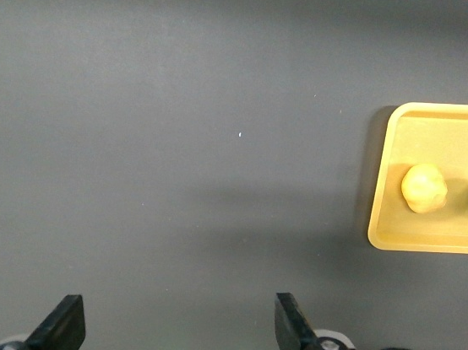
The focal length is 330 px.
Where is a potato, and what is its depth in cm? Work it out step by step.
Location: (424, 189)
Endpoints: (414, 165), (433, 211)
Size in the image = √((433 - 414)² + (211 - 165)²) = 50 px
True size ≈ 8.7 cm
Depth = focal length · true size / size in the image = 330 · 8.7 / 50 = 57.4 cm
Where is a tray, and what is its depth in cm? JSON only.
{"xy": [400, 235], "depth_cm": 61.8}
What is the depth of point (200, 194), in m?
0.608
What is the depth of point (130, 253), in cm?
64.0
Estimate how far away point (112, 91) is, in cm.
56.3
